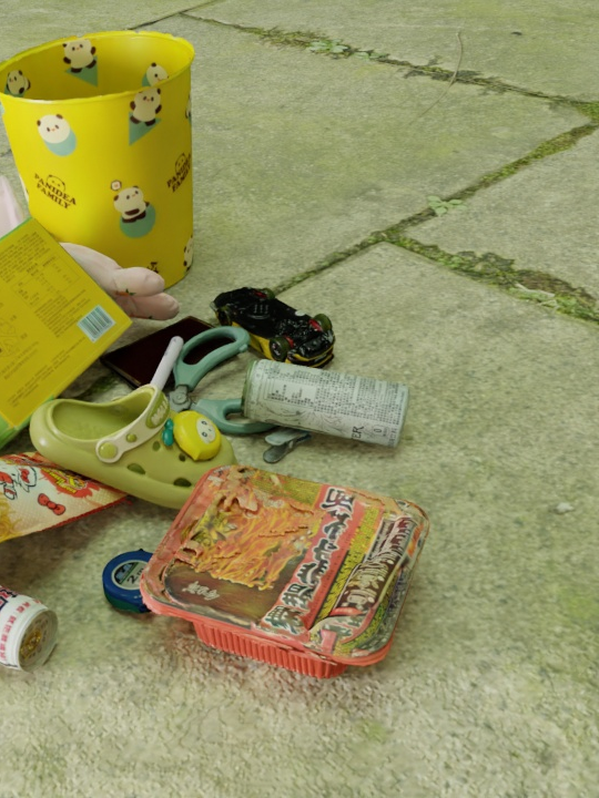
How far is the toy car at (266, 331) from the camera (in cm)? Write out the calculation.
Edges: (213, 300), (333, 354)
Physical size parallel to the image plane: about 13.9 cm
Size in the image = sqrt((333 - 213)^2 + (354 - 300)^2) = 132 px
Focal length: about 1020 px
Depth = focal length * physical size / size in the image = 1020 * 13.9 / 132 = 107.4 cm
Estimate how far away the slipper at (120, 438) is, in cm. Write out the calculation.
Edges: (53, 399), (221, 466)
Physical size parallel to the image plane: about 15.6 cm
Size in the image = sqrt((221 - 53)^2 + (466 - 399)^2) = 181 px
Depth = focal length * physical size / size in the image = 1020 * 15.6 / 181 = 87.9 cm
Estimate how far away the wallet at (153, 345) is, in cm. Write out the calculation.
Edges: (112, 371), (212, 325)
Physical size parallel to the image plane: about 11.7 cm
Size in the image = sqrt((212 - 112)^2 + (371 - 325)^2) = 110 px
Depth = focal length * physical size / size in the image = 1020 * 11.7 / 110 = 108.5 cm
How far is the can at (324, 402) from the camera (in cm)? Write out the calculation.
Edges: (243, 386), (404, 417)
Physical size parallel to the image plane: about 15.0 cm
Size in the image = sqrt((404 - 243)^2 + (417 - 386)^2) = 164 px
Depth = focal length * physical size / size in the image = 1020 * 15.0 / 164 = 93.3 cm
